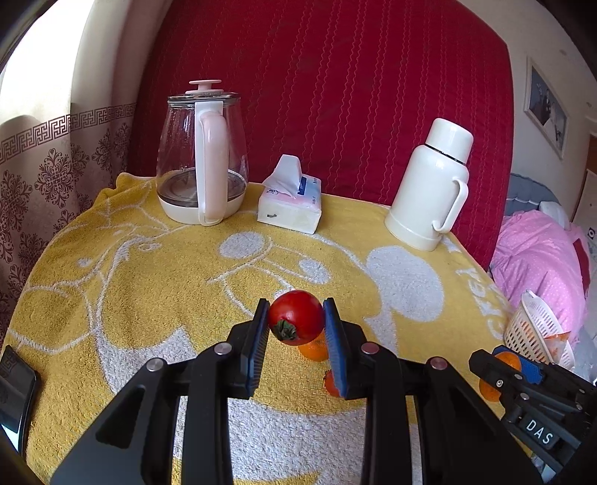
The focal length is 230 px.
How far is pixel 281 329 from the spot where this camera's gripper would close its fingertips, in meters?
0.024

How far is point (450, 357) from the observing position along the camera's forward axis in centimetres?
20.3

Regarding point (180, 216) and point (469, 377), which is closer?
point (469, 377)

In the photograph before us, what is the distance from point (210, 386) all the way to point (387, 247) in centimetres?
35.8

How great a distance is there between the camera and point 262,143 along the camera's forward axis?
695 mm

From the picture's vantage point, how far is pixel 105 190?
0.988ft

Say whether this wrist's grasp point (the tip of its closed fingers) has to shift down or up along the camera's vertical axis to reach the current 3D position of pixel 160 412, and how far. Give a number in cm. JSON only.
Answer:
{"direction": "down", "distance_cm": 1.8}

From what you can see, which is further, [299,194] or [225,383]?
[299,194]

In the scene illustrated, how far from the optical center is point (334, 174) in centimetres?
75.0

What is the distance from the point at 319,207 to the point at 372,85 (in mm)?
650

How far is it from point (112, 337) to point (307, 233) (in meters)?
0.296

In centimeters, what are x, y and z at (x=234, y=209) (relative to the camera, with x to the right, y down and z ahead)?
(-9.5, -5.8, 34.6)

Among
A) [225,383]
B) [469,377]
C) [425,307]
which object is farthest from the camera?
[425,307]

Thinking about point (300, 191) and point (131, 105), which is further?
point (131, 105)

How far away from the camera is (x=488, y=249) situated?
894 millimetres

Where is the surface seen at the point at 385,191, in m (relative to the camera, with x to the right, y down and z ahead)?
(0.330, -0.200, 0.783)

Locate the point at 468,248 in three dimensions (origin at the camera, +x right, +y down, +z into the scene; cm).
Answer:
(82.4, 1.0, 87.1)

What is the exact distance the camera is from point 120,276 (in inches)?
7.70

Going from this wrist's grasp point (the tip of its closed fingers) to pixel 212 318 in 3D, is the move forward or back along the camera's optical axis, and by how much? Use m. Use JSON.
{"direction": "forward", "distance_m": 0.071}

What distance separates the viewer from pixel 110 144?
50.4 cm

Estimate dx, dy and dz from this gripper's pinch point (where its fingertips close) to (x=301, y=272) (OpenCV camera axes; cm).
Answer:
(0.7, -0.4, 13.8)

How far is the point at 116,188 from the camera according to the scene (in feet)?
0.975

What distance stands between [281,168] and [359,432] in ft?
1.301

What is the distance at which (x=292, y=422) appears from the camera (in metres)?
0.138

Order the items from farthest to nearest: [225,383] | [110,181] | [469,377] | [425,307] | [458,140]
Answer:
[110,181], [458,140], [425,307], [469,377], [225,383]

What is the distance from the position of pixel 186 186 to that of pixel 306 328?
26.5cm

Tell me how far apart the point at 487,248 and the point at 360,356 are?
126.9 centimetres
